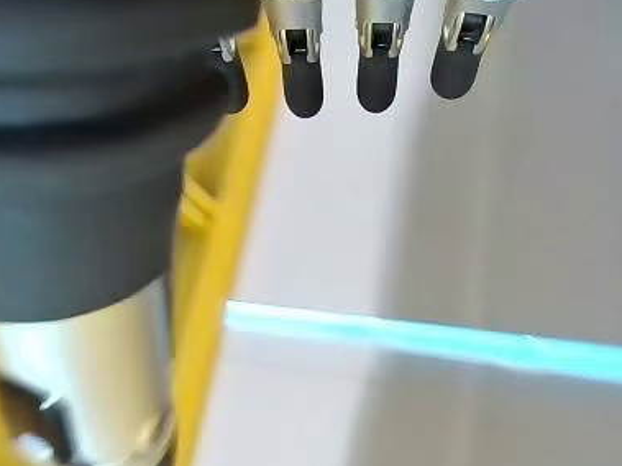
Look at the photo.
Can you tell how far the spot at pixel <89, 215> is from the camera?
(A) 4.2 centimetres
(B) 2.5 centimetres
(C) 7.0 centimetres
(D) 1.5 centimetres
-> C
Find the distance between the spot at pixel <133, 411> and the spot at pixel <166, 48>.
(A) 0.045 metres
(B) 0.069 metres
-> B
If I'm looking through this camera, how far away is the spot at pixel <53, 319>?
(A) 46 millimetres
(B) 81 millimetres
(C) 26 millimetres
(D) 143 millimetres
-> B
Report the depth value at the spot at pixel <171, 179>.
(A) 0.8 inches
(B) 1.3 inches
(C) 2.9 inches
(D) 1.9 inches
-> C
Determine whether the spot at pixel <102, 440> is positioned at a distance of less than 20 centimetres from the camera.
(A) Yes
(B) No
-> A
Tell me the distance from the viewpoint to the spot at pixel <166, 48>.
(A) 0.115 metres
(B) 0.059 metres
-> B
